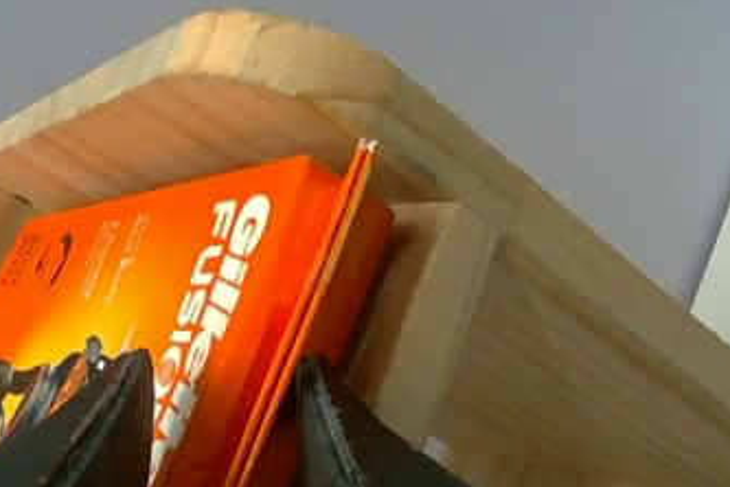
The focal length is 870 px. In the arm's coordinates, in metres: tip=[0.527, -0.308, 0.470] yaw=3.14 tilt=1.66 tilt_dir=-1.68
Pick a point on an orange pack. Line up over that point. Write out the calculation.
Orange pack: pixel (196, 270)
Spot straight below the gripper: (229, 371)
Gap right in the picture ≈ -0.009 m
Gap up in the picture ≈ 0.031 m
Picture right, in the arm's axes = (cos(yaw), sin(yaw)) = (cos(3.14), sin(3.14)) = (-1.000, 0.002)
Picture up, in the arm's axes = (-sin(yaw), cos(yaw)) = (-0.002, -1.000)
Move = gap right × picture right + gap up × picture up = -0.009 × (-1.000, 0.002) + 0.031 × (-0.002, -1.000) = (0.009, -0.031) m
Goal = tip + move = (0.527, -0.308) + (0.009, -0.031) = (0.536, -0.339) m
Length of the move = √(0.009² + (-0.031)²) = 0.032 m
Lined up to begin with (within 0.02 m)? 0.032 ≥ 0.02, so no
